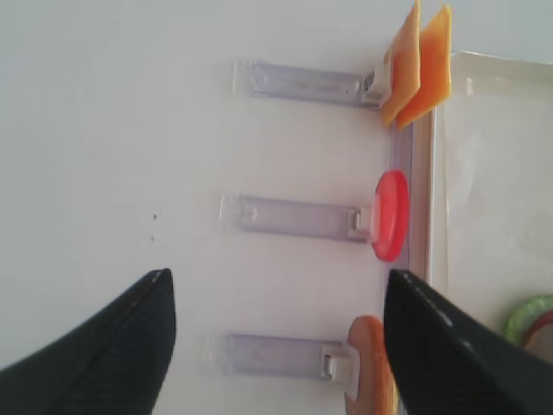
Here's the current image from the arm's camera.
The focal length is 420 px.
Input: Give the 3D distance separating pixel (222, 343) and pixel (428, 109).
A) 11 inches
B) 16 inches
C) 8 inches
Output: A
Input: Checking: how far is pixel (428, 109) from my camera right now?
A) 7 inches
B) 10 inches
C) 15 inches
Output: C
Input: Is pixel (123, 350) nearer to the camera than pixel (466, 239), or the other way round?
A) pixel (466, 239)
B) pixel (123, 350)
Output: B
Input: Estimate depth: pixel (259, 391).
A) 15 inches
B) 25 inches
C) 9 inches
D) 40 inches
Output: A
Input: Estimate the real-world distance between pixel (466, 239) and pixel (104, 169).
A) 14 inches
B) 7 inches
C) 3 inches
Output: A
